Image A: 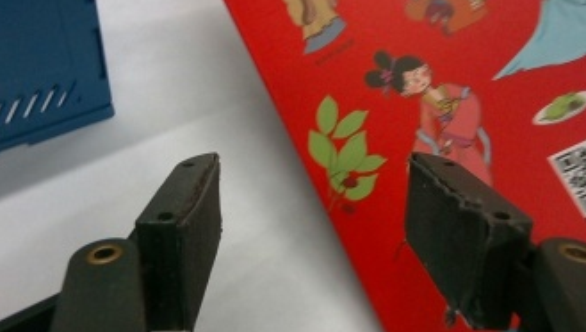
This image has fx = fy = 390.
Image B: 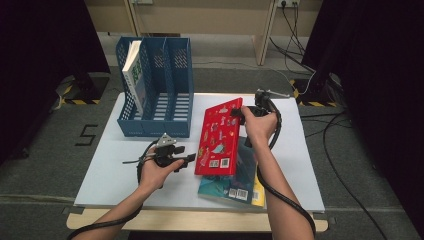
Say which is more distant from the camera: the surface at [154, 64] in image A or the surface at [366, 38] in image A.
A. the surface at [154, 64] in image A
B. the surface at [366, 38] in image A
A
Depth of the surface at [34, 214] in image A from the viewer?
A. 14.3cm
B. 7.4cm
A
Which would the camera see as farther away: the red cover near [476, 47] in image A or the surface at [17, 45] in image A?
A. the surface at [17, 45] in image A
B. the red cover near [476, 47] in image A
B
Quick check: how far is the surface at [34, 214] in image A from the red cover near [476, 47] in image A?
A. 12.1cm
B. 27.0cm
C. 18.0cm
C
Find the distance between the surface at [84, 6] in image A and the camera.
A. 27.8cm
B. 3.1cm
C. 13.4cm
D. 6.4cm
C
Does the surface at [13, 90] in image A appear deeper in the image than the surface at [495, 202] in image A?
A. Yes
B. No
A
